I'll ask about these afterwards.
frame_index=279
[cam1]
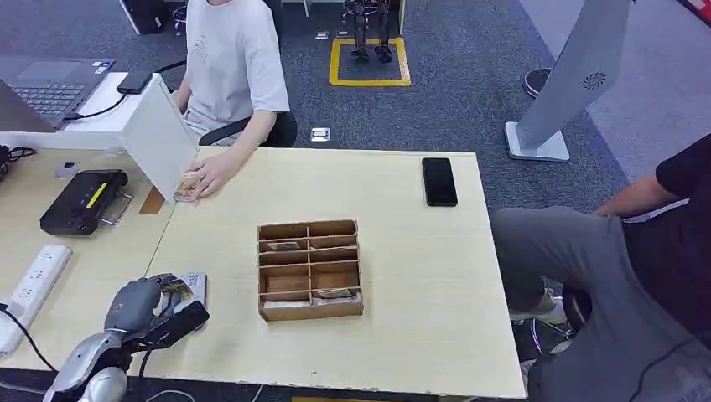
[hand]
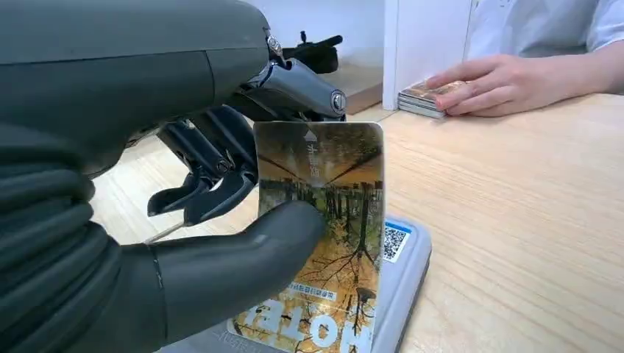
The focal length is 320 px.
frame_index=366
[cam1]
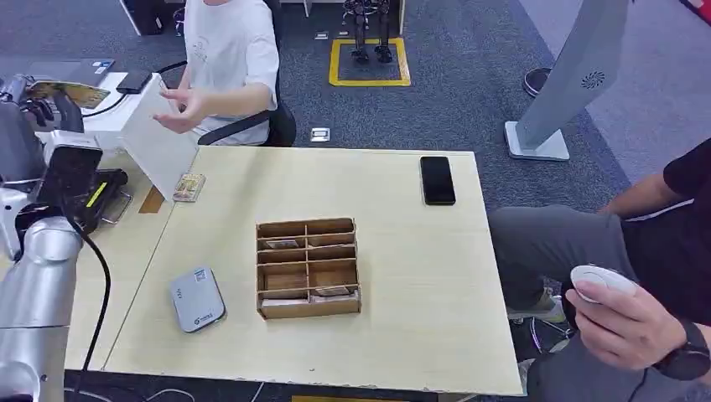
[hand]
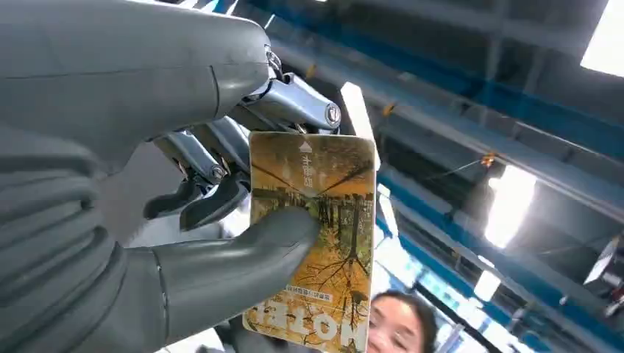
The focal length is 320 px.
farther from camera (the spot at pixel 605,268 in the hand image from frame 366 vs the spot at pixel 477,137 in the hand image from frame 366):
The spot at pixel 477,137 in the hand image from frame 366
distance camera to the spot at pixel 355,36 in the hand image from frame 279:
58.0 cm
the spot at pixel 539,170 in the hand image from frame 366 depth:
190.2 cm
